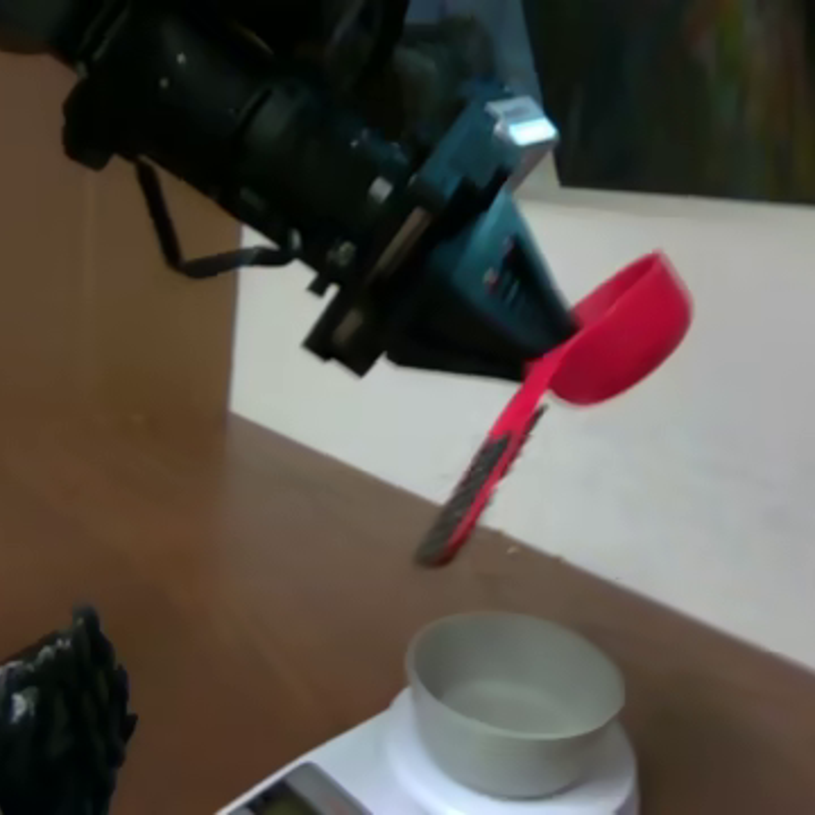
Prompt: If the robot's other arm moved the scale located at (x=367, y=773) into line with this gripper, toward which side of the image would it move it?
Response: right

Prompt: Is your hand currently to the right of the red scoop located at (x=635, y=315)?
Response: no

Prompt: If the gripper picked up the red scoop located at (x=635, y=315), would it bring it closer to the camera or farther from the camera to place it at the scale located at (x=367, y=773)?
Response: farther

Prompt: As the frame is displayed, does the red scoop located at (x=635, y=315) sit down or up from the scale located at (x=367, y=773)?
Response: up

